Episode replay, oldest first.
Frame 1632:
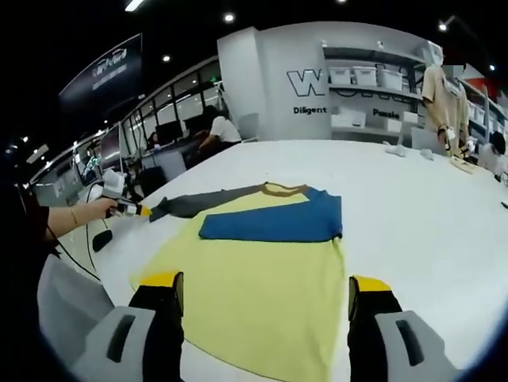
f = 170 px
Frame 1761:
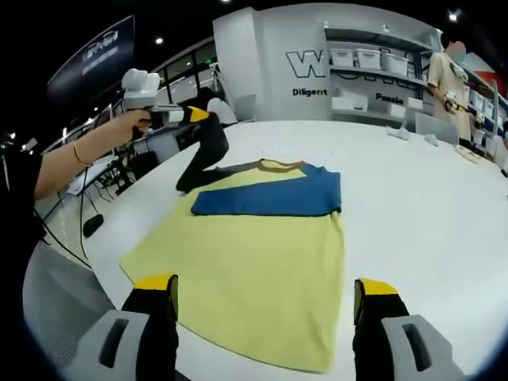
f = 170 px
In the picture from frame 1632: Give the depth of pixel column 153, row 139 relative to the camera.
90.4 inches
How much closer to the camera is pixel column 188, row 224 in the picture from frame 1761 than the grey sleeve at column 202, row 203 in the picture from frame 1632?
5.9 inches
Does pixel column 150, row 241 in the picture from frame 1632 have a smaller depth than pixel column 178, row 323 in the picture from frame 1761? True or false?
False
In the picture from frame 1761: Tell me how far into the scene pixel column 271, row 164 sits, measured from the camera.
18.4 inches
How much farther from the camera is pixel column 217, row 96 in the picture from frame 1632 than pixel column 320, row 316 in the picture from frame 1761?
83.5 inches
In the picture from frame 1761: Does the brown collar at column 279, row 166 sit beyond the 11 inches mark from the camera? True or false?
True
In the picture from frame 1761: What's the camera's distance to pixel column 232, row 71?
85.6 inches
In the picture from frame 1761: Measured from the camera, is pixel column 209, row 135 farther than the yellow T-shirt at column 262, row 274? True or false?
True
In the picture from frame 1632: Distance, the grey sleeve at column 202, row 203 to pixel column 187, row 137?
110.2 inches
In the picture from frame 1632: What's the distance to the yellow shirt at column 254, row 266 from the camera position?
10.2 inches
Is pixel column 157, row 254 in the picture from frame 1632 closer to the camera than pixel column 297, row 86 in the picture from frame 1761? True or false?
True
